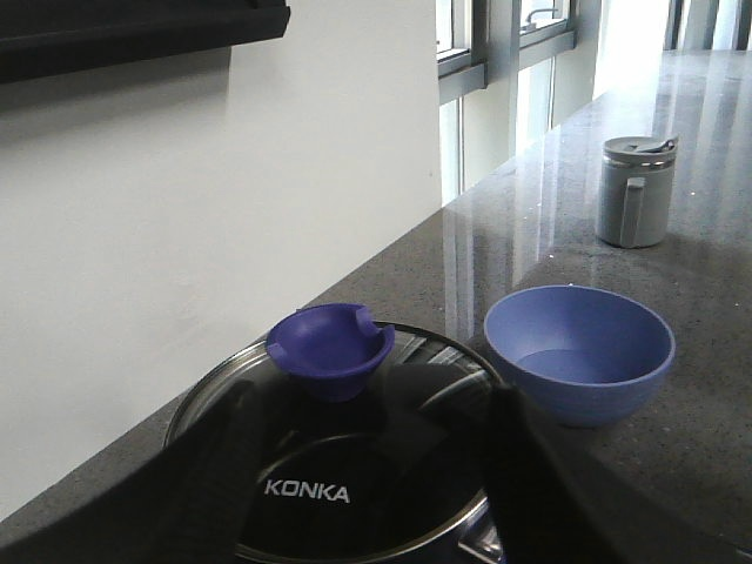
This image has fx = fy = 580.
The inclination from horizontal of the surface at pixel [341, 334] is 34 deg.
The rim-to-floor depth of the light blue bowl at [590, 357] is 6 centimetres.
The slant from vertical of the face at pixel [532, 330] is 21 deg.
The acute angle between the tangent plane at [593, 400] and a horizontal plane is 73 deg.
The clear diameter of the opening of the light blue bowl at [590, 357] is 14 centimetres.
